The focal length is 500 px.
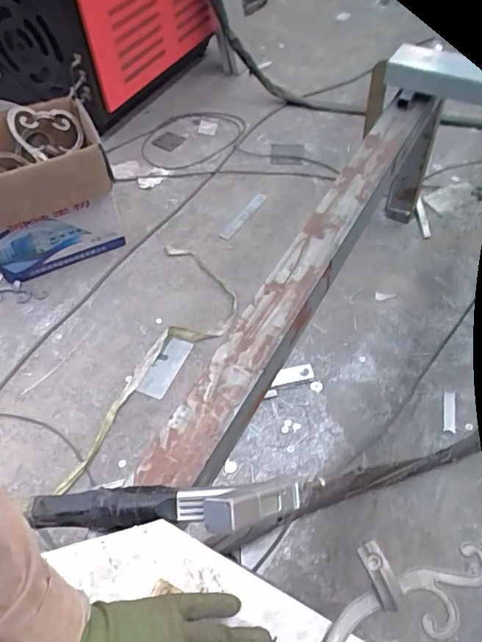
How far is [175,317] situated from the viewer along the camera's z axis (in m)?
1.415

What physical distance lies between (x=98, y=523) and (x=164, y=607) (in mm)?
171

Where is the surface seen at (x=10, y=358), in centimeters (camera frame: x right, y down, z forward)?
(-63.2, 10.4, 135.9)

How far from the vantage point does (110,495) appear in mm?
561

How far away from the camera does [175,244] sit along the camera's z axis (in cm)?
160.6

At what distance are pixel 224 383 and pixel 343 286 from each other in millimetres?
836

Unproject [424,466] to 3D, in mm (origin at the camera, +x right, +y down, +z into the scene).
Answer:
(409, 325, 1104)

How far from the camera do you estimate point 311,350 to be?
1319 millimetres

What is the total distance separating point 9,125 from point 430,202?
1.336 meters

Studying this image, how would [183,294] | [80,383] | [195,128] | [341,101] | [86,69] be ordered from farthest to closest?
[341,101]
[195,128]
[86,69]
[183,294]
[80,383]

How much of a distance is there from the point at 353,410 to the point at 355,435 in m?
0.065

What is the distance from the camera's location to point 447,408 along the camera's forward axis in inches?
47.53

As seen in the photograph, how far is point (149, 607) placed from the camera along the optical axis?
413 millimetres

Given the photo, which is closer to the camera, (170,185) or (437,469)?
(437,469)

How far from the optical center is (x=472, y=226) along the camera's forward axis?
1628mm

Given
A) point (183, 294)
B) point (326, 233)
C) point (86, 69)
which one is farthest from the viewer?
point (86, 69)

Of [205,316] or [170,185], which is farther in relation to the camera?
[170,185]

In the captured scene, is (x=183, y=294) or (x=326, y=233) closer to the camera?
(x=326, y=233)

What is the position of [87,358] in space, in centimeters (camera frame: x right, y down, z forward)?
(-41.5, 10.0, 134.0)

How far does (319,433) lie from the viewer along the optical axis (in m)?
1.187

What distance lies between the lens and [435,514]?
3.553 ft

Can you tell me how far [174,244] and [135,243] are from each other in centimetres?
12.6

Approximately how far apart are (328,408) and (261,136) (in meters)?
1.172
